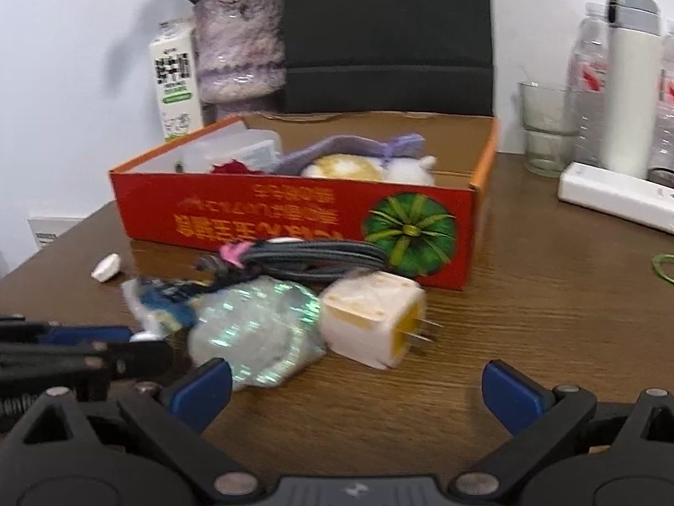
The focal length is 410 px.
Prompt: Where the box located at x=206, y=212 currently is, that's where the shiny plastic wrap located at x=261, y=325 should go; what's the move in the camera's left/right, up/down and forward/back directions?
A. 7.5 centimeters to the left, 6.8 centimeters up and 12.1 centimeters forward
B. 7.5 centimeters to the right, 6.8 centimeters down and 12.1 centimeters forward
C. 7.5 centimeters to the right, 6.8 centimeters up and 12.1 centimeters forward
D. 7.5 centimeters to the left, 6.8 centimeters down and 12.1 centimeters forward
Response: A

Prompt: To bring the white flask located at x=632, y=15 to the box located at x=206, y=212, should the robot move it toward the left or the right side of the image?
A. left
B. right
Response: A

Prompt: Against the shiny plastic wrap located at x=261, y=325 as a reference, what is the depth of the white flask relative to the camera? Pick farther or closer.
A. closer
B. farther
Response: B

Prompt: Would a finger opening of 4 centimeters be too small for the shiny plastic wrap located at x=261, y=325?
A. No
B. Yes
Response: B

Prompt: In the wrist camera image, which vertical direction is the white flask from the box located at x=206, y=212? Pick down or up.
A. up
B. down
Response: A

